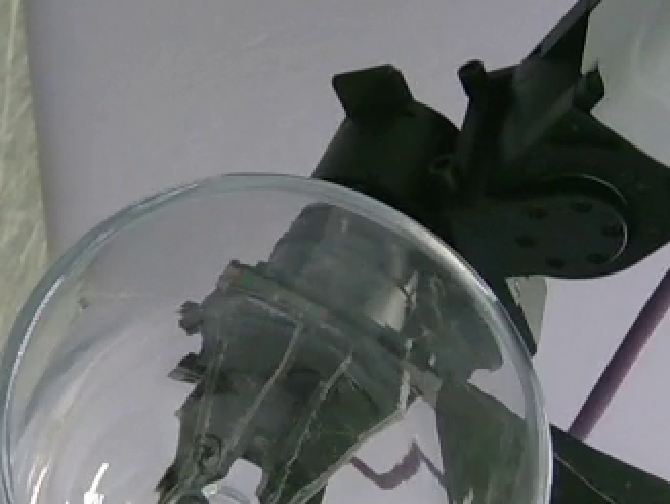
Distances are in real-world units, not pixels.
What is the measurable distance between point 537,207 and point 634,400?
0.58m

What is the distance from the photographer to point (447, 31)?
22.95 inches

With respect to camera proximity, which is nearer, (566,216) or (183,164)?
(566,216)

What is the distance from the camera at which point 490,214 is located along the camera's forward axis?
28.0cm

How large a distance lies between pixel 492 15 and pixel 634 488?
51.2 cm

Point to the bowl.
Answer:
(263,445)

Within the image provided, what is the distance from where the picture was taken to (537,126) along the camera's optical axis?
0.27m

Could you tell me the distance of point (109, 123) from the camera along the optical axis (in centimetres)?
70.6

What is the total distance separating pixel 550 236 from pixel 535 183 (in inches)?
0.77

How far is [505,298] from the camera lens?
1.042 ft

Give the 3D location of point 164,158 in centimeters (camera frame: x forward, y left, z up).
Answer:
(72.0, 15.4, 8.4)

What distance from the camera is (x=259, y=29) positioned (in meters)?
0.61

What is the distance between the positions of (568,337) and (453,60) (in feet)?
0.95

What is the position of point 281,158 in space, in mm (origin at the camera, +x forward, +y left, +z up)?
(692, 47, 79)

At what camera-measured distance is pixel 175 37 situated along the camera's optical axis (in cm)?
63.2

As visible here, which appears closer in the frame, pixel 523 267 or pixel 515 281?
pixel 523 267

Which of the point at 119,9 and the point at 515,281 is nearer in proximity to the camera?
the point at 515,281

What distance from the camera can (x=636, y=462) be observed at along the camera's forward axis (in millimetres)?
852
